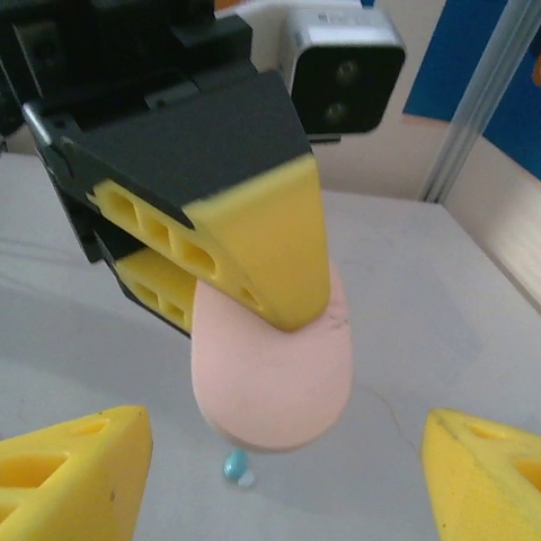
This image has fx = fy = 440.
approach-axis distance from fingertips to the case (centimetres) = 1.2
wrist-cam gripper alignment to the case (centimetres) = left by 0.3, then up by 0.4
